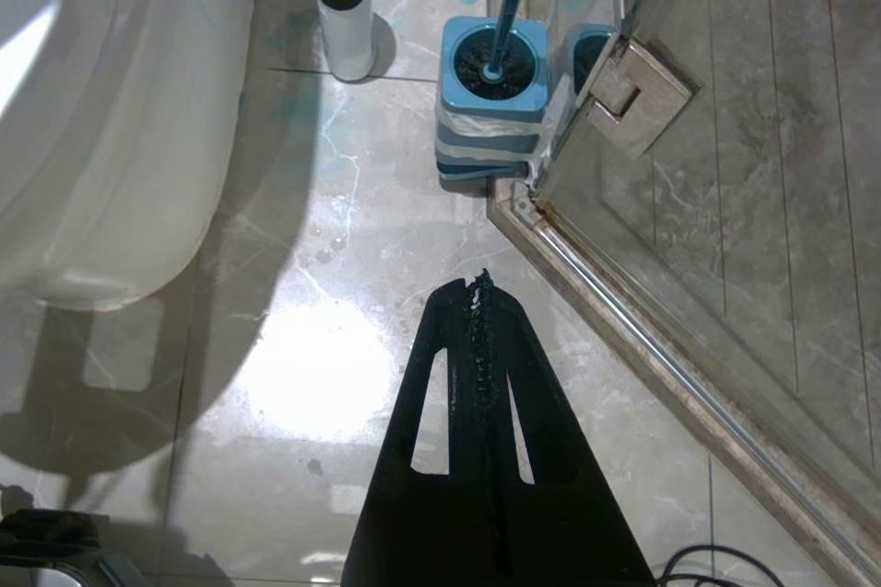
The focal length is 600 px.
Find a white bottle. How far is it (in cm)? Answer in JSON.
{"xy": [347, 37], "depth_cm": 65.2}
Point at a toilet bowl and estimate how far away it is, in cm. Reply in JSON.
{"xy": [56, 184], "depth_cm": 34.2}
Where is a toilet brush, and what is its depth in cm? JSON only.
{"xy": [498, 49], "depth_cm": 54.5}
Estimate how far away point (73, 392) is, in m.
0.641
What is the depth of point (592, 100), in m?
0.465
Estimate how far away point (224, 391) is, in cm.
64.9
